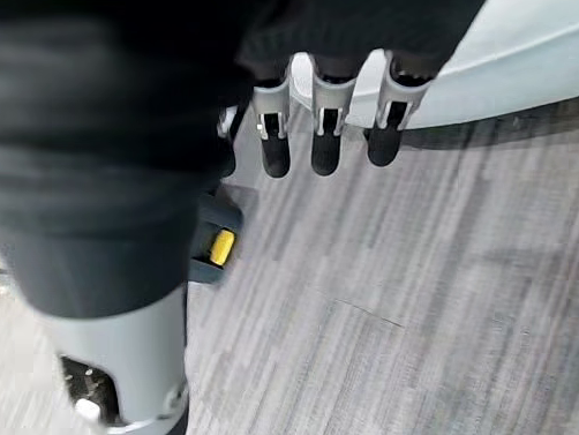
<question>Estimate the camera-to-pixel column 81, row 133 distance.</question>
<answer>2.0 inches.</answer>
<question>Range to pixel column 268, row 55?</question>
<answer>3.2 inches.</answer>
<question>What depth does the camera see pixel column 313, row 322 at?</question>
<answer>31.9 inches.</answer>
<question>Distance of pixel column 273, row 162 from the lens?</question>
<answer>7.5 inches.</answer>
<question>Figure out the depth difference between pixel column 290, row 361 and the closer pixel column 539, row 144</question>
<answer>7.3 inches.</answer>
